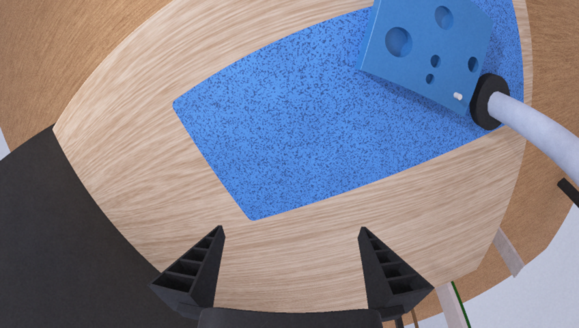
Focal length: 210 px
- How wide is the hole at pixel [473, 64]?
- 2 cm.
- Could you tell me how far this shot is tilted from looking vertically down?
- 31 deg.
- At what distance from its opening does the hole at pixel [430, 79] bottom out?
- 1 cm.
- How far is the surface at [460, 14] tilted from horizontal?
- 0 deg.
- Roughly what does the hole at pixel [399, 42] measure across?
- 3 cm.
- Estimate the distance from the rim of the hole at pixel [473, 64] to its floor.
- 2 cm.
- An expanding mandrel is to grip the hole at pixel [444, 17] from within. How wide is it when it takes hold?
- 3 cm.
